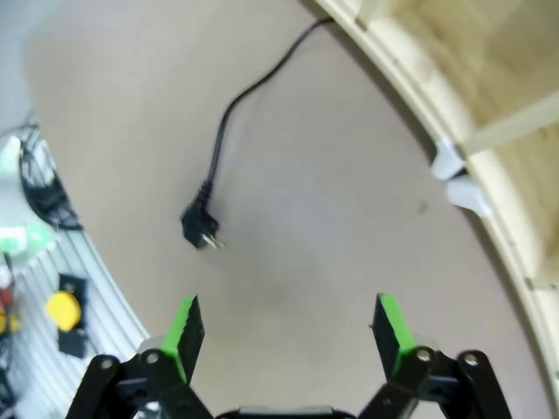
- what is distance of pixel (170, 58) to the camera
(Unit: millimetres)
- 359 millimeters
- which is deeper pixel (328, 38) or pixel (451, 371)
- Pixel (328, 38)
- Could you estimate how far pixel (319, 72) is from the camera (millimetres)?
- 367 millimeters
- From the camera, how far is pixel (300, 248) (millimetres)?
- 349 millimeters
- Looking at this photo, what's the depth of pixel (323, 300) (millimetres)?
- 346 millimeters
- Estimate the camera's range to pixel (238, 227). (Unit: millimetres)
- 348 millimeters
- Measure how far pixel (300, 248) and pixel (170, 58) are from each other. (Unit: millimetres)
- 290 millimeters
